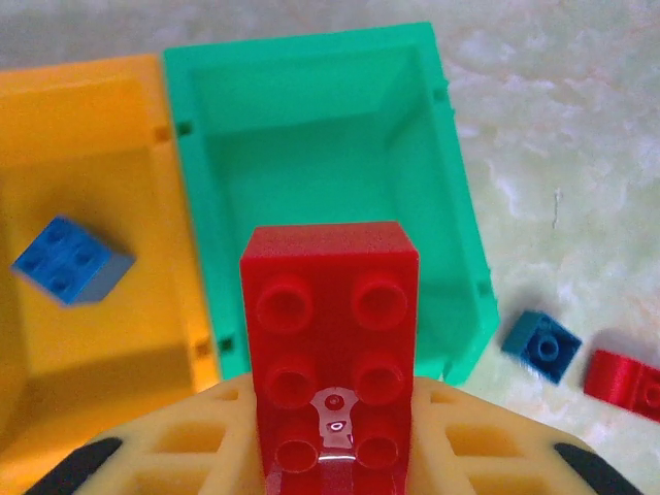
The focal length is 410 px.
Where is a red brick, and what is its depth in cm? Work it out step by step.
Location: (330, 299)
Endpoints: (251, 358), (414, 358)
Size in the image = 414 - 251 = 163 px
Actual size ≈ 2.8 cm
Depth = focal length · actual size / size in the image = 410 · 2.8 / 163 = 7.0 cm
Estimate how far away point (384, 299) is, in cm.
6.9
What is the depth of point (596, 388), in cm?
25.5
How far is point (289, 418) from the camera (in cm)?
7.1
